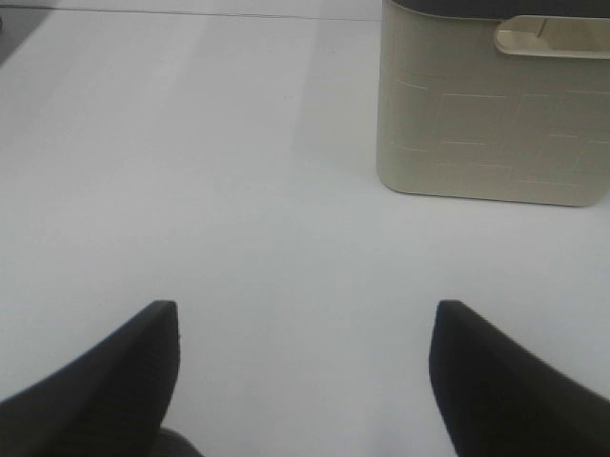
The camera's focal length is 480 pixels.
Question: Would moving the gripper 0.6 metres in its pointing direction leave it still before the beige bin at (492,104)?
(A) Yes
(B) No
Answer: B

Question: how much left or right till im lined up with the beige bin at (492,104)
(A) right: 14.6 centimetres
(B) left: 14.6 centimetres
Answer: A

